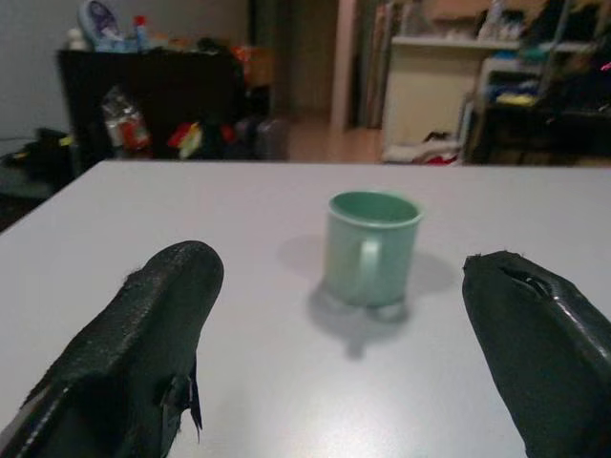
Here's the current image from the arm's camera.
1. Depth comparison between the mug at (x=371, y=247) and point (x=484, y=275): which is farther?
The mug at (x=371, y=247).
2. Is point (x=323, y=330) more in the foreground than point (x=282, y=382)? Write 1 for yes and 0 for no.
0
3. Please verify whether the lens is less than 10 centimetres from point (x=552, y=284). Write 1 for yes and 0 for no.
1
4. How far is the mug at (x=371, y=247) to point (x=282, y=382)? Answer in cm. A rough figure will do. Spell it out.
Twelve centimetres.
